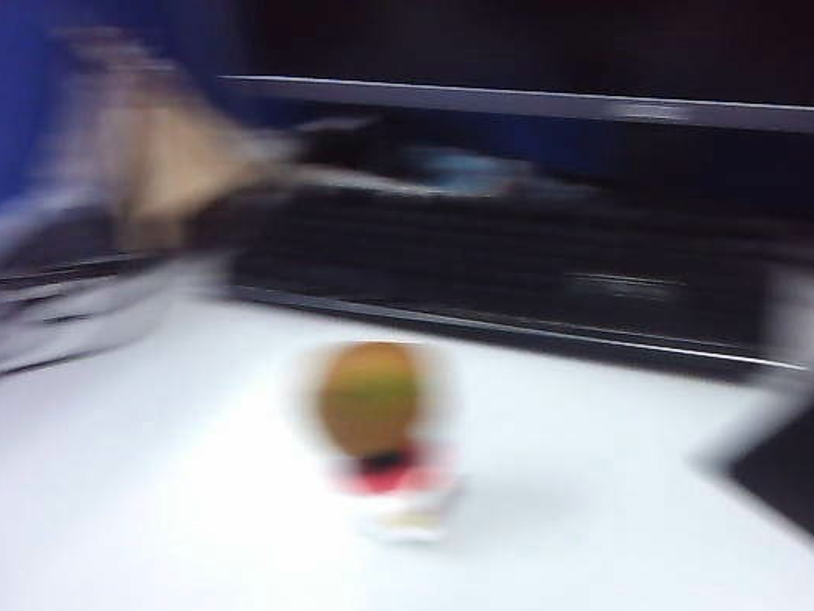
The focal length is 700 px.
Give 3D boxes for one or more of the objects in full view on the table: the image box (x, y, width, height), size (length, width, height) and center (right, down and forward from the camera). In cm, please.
small toy figurine: [318, 343, 136, 197], [7.5, 4.2, 10.9], [-1.5, 7.5, 35.4] cm

